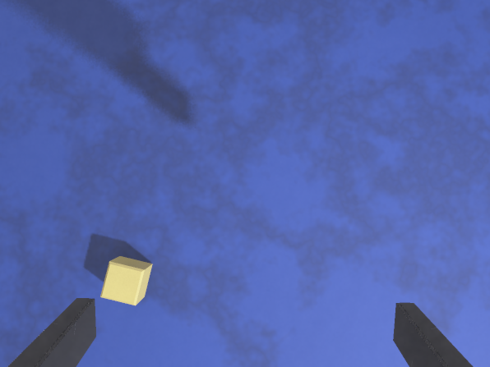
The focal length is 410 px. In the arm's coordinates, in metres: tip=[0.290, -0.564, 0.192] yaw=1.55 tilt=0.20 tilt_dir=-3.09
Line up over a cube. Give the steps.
Cube: at (126, 280)
Spot straight below the gripper: (249, 260)
Offset right in the image ≈ -0.069 m
Offset up in the image ≈ -0.008 m
Image right, in the arm's axes = (cos(yaw), sin(yaw)) = (cos(1.55), sin(1.55)) = (0.021, 1.000)
Image up, in the arm's axes = (-sin(yaw), cos(yaw)) = (-1.000, 0.021)
Move = offset right × image right + offset up × image up = -0.069 × (0.021, 1.000) + (-0.008) × (-1.000, 0.021) = (0.007, -0.069) m
New position = tip + move = (0.290, -0.564) + (0.007, -0.069) = (0.297, -0.633) m
Length of the move = √(0.007² + (-0.069)²) = 0.069 m
Lined up already (within 0.02 m)? 0.069 ≥ 0.02, so no
